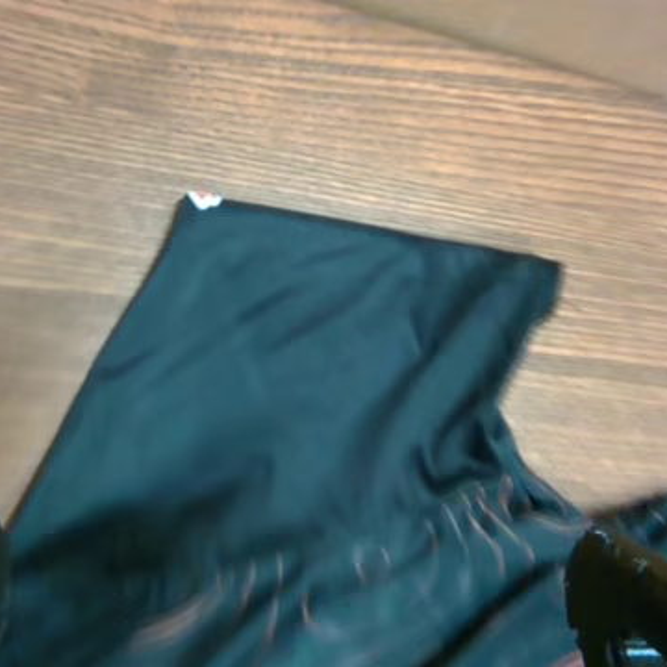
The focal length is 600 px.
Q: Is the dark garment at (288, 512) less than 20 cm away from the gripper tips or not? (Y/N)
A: Y
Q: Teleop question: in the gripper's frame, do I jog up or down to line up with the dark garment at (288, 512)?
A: down
